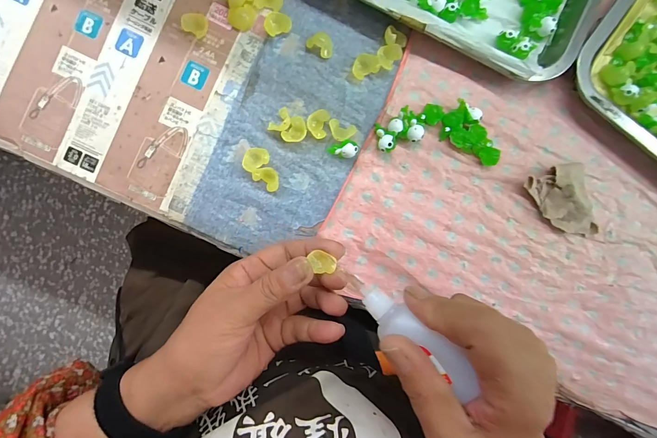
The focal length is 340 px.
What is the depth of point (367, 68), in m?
0.284
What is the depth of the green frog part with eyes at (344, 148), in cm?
29.0
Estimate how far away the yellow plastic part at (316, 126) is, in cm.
28.9
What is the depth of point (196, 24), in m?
0.277
